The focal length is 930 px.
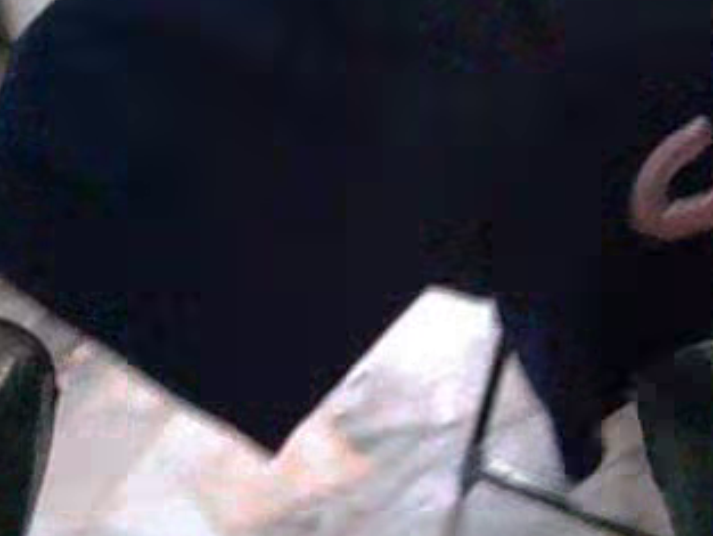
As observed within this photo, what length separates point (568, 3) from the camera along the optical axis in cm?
43.4

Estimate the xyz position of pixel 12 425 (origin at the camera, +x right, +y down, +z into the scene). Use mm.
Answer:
(-32, 15, 84)

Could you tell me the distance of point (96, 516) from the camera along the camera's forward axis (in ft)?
3.313

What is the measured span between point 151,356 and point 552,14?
0.800 feet

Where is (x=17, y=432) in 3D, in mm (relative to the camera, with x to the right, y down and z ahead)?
(-32, 16, 85)

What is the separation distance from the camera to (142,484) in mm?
1054

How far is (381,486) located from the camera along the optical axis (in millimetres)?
1060

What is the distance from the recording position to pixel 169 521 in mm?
1009

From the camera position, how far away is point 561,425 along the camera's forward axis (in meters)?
0.596

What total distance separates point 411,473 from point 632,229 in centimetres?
62.5

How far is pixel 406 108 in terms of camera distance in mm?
421

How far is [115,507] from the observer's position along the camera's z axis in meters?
1.023

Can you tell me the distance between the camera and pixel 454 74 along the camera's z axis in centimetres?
42.3

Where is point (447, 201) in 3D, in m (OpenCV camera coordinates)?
(0.043, -0.031, 0.452)
